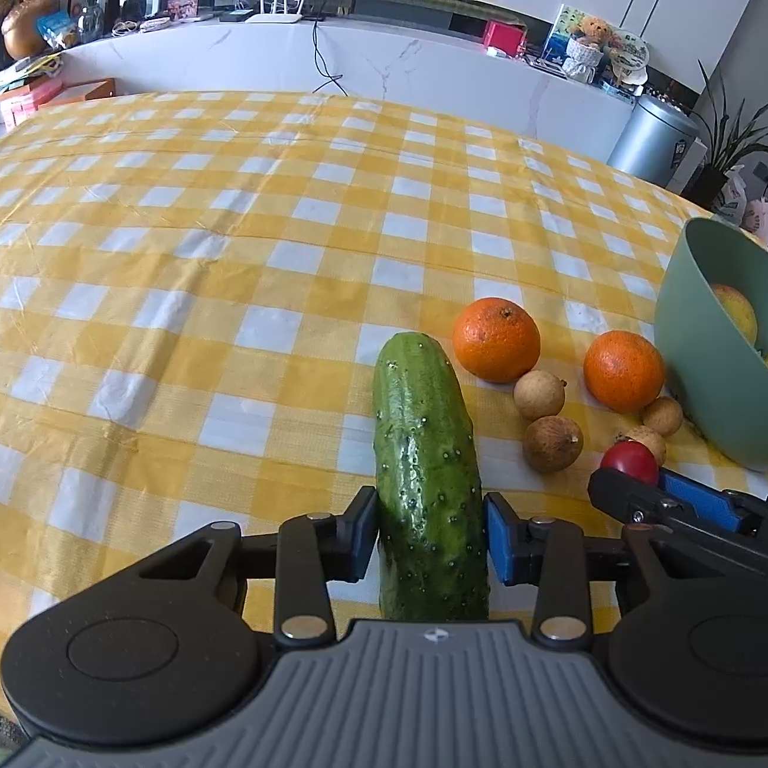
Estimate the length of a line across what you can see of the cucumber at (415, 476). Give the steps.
Physical span ≈ 3.4 cm
Opposite edges: (376, 478), (478, 475)
Span in pixels = √((478 − 376)² + (478 − 475)²) = 102 px
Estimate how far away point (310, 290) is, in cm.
23.4
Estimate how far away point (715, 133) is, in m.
1.408
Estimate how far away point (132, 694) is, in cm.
3.7
